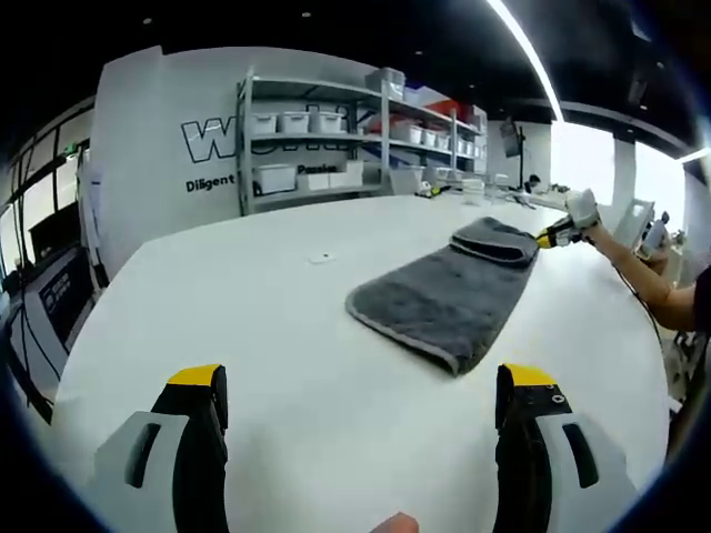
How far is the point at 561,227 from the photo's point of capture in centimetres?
38.5

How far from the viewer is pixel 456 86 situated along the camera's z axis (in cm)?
321.0

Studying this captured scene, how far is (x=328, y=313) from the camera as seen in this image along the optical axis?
25.8 centimetres

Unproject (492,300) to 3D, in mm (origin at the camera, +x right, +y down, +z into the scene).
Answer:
(167, 43, 262)

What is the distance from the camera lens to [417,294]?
0.281m

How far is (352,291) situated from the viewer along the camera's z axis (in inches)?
11.57

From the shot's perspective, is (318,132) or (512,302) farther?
(318,132)

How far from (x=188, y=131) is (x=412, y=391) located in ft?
8.896

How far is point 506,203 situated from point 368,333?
57.57 inches

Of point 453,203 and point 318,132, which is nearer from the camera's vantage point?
point 453,203

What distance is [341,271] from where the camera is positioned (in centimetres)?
36.0

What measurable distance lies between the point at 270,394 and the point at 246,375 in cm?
3.2

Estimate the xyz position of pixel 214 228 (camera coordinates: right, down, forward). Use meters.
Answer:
(-0.499, -0.130, 0.692)

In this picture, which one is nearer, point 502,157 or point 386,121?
point 386,121

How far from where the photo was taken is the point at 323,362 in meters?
0.189

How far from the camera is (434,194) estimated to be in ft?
4.050

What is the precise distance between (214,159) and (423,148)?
261.8 cm
